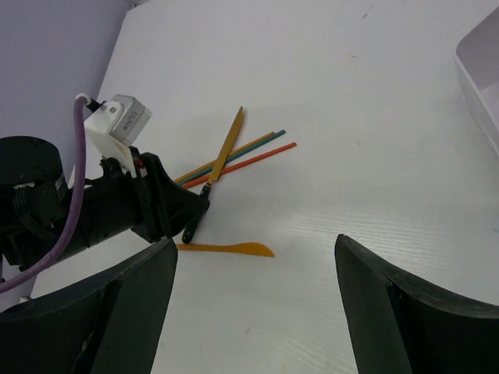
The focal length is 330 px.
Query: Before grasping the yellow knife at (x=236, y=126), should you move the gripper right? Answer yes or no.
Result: no
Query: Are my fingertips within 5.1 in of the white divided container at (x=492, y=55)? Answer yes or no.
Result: no
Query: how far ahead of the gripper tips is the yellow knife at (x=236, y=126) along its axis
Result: approx. 27.4 cm
